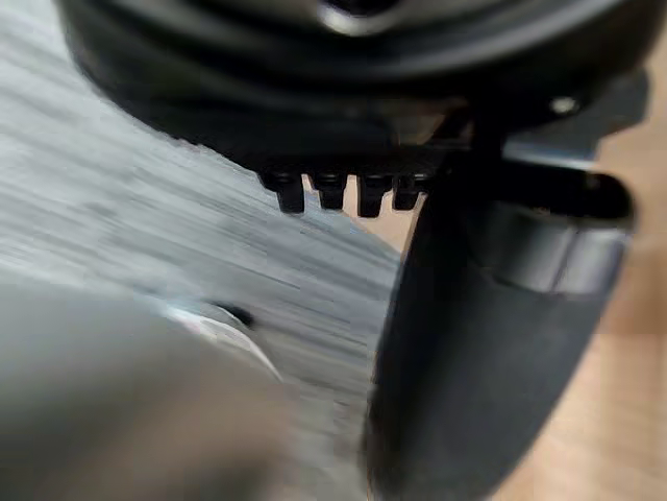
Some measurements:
The range from the camera to the surface at 302,315 is 61.5 cm.
From the viewpoint of this photo, the surface at 641,193 is 30.5 cm away.
Between the surface at 152,46 and the surface at 140,239, the one that lies farther from the camera is the surface at 140,239.
The real-world distance between the surface at 287,321 and the surface at 68,252 is approximately 36.6 cm.
The camera's distance to the surface at 68,252 comes out to 48.9 cm.
